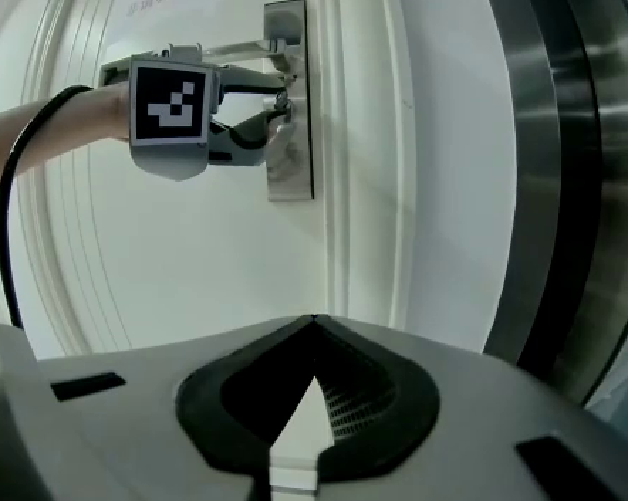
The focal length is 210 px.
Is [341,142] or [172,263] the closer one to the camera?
[341,142]

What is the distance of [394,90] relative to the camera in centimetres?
19.8

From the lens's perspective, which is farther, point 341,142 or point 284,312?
point 284,312

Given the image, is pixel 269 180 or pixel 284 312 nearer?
pixel 269 180

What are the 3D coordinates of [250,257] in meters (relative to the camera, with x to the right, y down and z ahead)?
(-0.101, 0.013, 0.339)

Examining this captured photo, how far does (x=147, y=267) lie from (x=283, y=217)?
0.306 m

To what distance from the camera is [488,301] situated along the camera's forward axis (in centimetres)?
30.2

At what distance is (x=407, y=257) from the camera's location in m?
0.259

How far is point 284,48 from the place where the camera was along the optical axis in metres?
0.187

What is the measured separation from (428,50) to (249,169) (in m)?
0.311

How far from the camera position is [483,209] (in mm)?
257

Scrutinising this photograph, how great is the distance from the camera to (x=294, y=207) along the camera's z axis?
30.7 cm

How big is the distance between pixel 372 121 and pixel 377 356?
245 millimetres

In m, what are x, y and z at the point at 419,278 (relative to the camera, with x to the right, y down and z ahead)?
(0.152, 0.044, 0.295)

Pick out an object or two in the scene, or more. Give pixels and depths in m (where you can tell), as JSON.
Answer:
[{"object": "lock plate", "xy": [290, 153], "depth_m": 0.276}, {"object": "dark glass panel", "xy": [596, 132]}, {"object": "handle", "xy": [232, 50], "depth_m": 0.182}]

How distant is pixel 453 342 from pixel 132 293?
641 millimetres

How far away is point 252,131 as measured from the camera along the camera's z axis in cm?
17.3

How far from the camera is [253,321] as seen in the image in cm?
37.8
